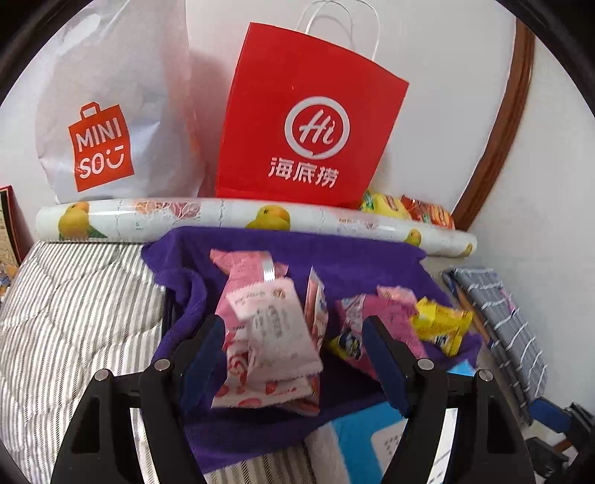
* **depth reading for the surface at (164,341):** 5.2 inches
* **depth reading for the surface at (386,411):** 4.4 inches
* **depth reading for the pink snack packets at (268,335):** 5.8 inches
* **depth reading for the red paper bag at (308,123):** 9.6 inches
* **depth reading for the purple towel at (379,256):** 12.5 inches
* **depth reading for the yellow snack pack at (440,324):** 8.0 inches
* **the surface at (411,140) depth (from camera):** 16.1 inches
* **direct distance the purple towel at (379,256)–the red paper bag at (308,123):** 8.2 inches
